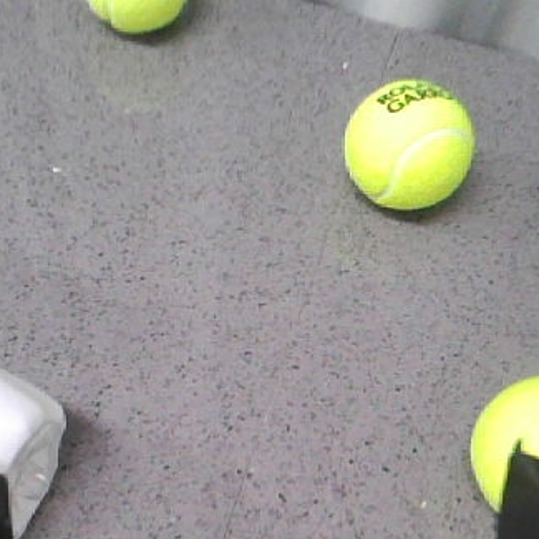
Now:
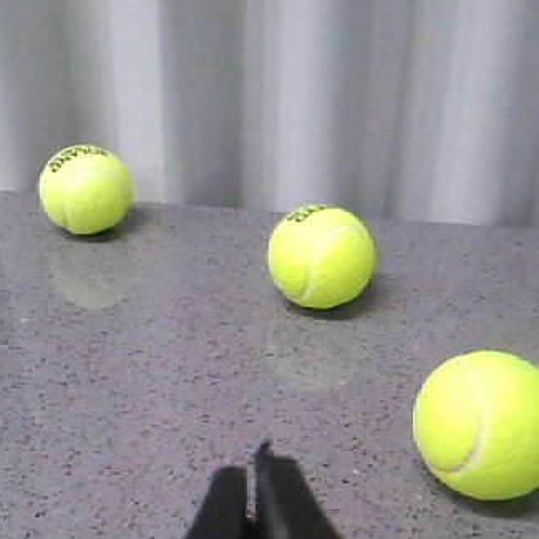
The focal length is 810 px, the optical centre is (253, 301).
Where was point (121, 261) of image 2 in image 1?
[171, 83]
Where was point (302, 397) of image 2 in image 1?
[356, 340]
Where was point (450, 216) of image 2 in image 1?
out of view
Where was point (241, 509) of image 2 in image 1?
on the gripper
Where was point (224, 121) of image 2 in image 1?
out of view
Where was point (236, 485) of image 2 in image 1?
on the gripper
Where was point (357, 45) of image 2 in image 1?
out of view
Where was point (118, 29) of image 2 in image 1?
out of view
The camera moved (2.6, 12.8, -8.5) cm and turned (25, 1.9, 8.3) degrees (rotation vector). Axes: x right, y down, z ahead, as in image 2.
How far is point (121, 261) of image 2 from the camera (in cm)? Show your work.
Same point in image 1: (171, 83)
Lens distortion: small
Corrected for the turn = (171, 83) rotated by (-25, -1.9, -8.3) degrees = (140, 458)
Parallax in y = 458 - 261 = 197 px
Pixels from centre = 458 - 301 = 157 px
Depth = (focal length * move down - pixels from centre * move ahead) / parallax = (810 * 12.8 - 157 * (-8.5)) / 197 = (10368 - (-1334.5)) / 197 = 11702.5 / 197 = 59.4 cm
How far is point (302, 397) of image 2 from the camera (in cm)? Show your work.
Same point in image 1: (356, 340)
Lens distortion: small
Corrected for the turn = (356, 340) rotated by (-25, -1.9, -8.3) degrees = (373, 709)
Parallax in y = 709 - 397 = 312 px
Pixels from centre = 709 - 301 = 408 px
Depth = (focal length * move down - pixels from centre * move ahead) / parallax = (810 * 12.8 - 408 * (-8.5)) / 312 = (10368 - (-3468)) / 312 = 13836 / 312 = 44.3 cm
